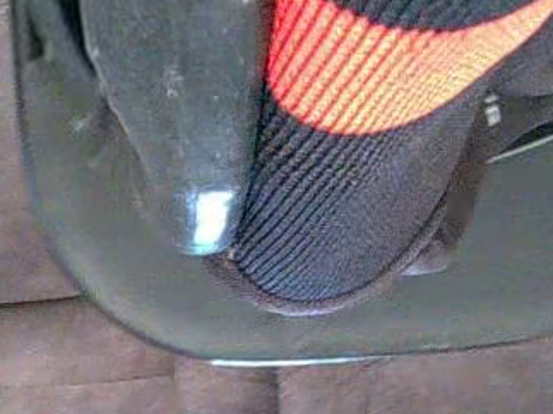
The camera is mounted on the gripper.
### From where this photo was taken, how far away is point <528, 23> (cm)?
6.6 cm

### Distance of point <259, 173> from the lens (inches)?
2.8 in

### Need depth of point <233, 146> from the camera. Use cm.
6.8 cm

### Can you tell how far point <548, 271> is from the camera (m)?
0.422 m

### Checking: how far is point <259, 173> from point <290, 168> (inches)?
0.2 in

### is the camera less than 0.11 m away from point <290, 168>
yes

